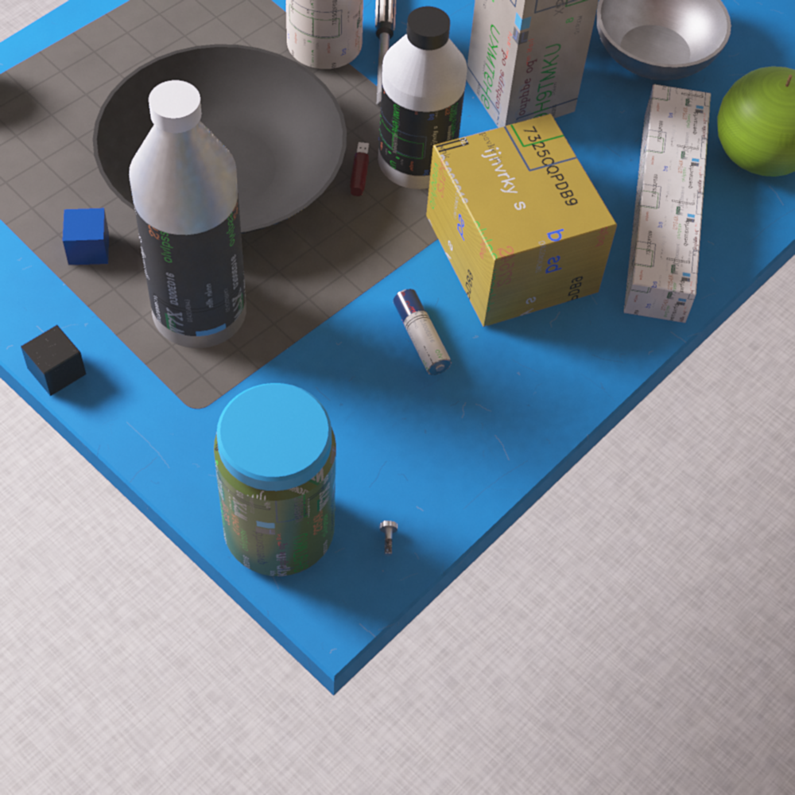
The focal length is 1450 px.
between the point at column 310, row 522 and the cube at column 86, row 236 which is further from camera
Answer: The cube at column 86, row 236.
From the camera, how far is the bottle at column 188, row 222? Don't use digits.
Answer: Thirty-six inches.
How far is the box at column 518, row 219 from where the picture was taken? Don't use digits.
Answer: Thirty-nine inches.
